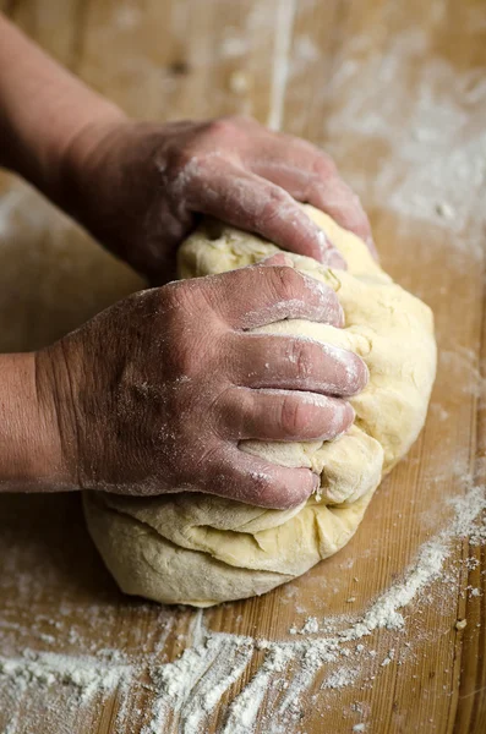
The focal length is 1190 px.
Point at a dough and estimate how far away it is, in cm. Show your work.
Pixel: (345, 464)
Edge pixels: (173, 600), (393, 284)
Size in the image = √((393 − 173)² + (600 − 284)²) = 385 px
Real size ≈ 20.5 cm
Depth = focal length × real size ÷ size in the image = 1190 × 20.5 ÷ 385 = 63.4 cm
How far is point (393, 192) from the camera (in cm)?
79.7
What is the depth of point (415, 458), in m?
0.682
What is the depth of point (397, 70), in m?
0.847
